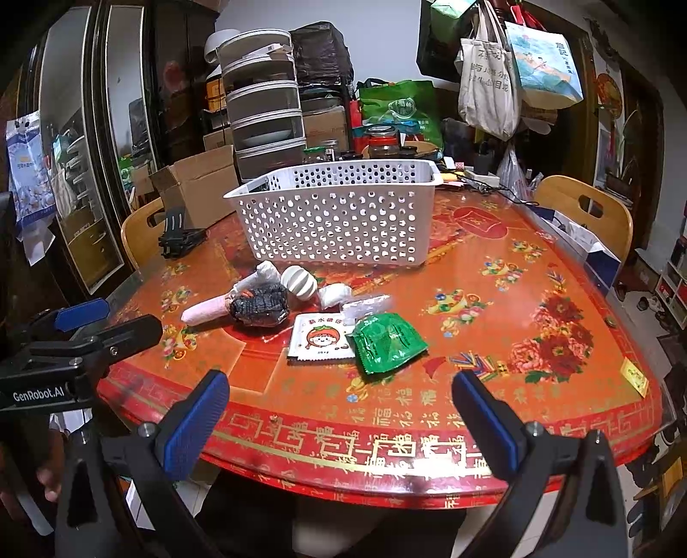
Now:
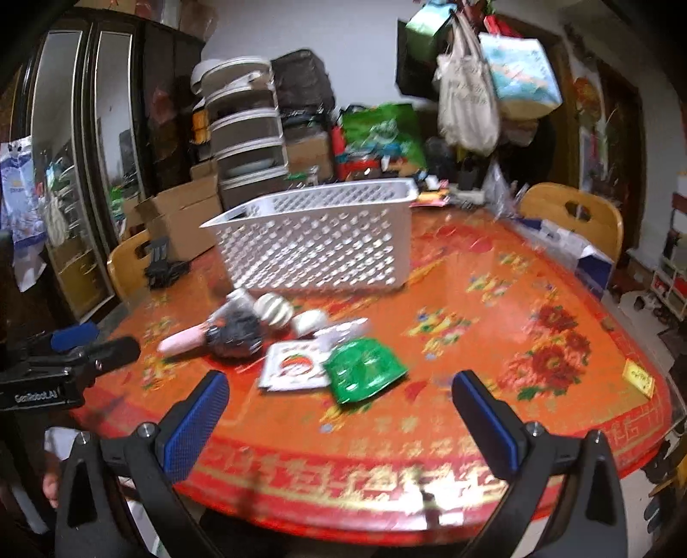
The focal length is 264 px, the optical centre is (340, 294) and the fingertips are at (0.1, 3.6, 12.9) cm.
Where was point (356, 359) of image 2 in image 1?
[381, 333]
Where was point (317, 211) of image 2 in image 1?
[344, 188]
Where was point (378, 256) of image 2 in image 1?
[401, 235]
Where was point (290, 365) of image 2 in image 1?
[317, 336]
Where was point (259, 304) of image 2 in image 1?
[286, 276]
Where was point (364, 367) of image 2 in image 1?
[389, 341]
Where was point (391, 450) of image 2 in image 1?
[412, 420]
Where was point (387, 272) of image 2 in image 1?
[409, 250]
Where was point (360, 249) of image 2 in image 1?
[384, 227]
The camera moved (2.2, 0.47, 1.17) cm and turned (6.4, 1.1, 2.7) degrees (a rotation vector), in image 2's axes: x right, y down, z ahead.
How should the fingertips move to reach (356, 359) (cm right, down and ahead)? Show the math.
Match in image 1: (381, 333)
Lens distortion: small
Corrected for the turn = (381, 333) rotated by (-6.4, -1.1, -2.7) degrees = (379, 362)
Shift in x = 379 - 356 = 23 px
Pixels from centre = 379 - 340 = 39 px
Depth = (focal length * move right - pixels from centre * move ahead) / shift = (264 * 2.2 - 39 * 1.17) / 23 = (580.8 - 45.63) / 23 = 535.17 / 23 = 23.3 cm
Right of the camera = (x - centre x) * depth / focal length = (356 - 340) * 23.3 / 264 = 1.4 cm
Down from the camera = (y - centre y) * depth / focal length = (359 - 294) * 23.3 / 264 = 5.7 cm
Offset = (right, down, depth) - fingertips = (1.4, 5.7, 23.3) - (0.1, 3.6, 12.9) = (1.3, 2.1, 10.4) cm
Would the fingertips close on that exact spot? no
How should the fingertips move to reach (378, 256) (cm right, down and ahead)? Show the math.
Match in image 1: (401, 235)
Lens distortion: too large to triangulate
Estimated depth ≈ 31.6 cm
Right of the camera ≈ 4.7 cm
Down from the camera ≈ -4.7 cm
Offset = (right, down, depth) - fingertips = (4.7, -4.7, 31.6) - (0.1, 3.6, 12.9) = (4.6, -8.3, 18.7) cm
Would the fingertips close on that exact spot? no
